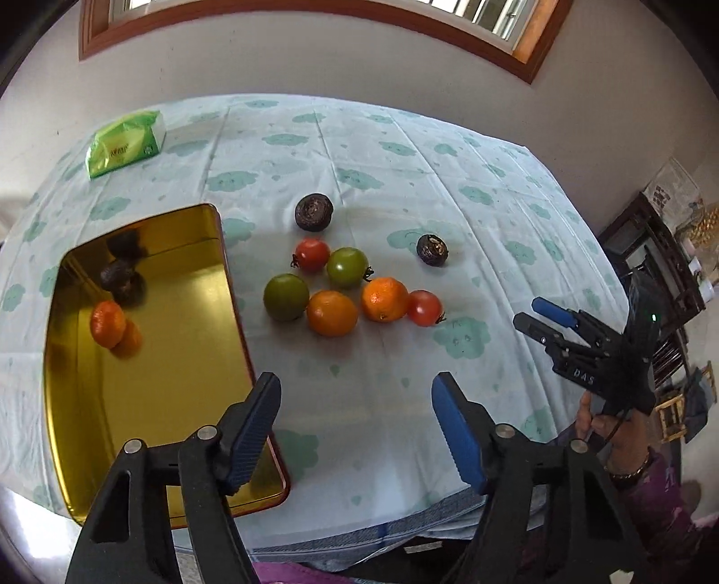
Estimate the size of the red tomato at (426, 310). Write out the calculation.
True size ≈ 3.0 cm
Opposite edges: (424, 326), (429, 292)
Size in the image = √((429 - 424)² + (326 - 292)²) = 34 px
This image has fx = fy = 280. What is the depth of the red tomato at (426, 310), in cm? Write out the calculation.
Depth = focal length × true size / size in the image = 280 × 3.0 / 34 = 24.7 cm
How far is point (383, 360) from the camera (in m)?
0.225
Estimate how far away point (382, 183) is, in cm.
34.9
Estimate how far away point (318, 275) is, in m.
0.251
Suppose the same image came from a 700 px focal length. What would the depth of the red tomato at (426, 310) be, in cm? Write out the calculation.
Depth = focal length × true size / size in the image = 700 × 3.0 / 34 = 61.8 cm
